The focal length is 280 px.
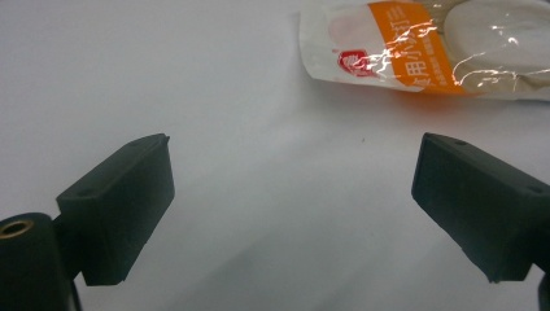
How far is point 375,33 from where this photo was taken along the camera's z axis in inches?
8.70

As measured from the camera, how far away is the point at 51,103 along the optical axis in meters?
0.202

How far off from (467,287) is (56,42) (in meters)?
0.350

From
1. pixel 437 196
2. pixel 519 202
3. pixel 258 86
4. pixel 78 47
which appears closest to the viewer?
pixel 519 202

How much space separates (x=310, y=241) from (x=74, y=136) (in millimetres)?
163

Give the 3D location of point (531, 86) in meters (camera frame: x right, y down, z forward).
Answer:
(0.167, -0.045, 0.182)

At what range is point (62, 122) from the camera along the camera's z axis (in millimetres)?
190

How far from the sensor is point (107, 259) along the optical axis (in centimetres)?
6.5

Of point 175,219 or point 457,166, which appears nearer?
point 457,166

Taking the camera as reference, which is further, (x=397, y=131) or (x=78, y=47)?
(x=78, y=47)

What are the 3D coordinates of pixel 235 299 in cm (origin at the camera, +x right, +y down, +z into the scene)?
(-1.7, 6.3, 12.3)

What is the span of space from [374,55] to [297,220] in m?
0.138

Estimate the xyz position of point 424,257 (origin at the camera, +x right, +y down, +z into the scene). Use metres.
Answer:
(0.069, 0.047, 0.130)

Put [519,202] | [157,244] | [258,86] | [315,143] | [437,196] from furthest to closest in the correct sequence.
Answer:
[258,86] → [315,143] → [157,244] → [437,196] → [519,202]

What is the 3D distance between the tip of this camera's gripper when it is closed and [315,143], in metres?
0.065

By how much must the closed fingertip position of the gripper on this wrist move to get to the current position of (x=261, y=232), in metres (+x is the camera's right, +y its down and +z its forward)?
(-0.011, 0.042, 0.031)

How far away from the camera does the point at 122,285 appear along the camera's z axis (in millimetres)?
128

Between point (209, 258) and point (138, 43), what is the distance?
0.206 meters

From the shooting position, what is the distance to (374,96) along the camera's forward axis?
0.192 metres

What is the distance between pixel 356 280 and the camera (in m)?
0.125

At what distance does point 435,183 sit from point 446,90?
124 mm

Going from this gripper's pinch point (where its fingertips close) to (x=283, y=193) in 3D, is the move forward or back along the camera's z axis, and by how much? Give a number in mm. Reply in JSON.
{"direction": "forward", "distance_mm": 43}

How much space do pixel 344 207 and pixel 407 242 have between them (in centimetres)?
3.3

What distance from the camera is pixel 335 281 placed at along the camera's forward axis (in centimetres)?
12.5

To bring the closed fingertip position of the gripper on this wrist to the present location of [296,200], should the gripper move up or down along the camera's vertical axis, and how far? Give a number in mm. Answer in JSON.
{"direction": "down", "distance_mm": 28}

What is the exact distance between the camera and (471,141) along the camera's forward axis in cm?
16.8
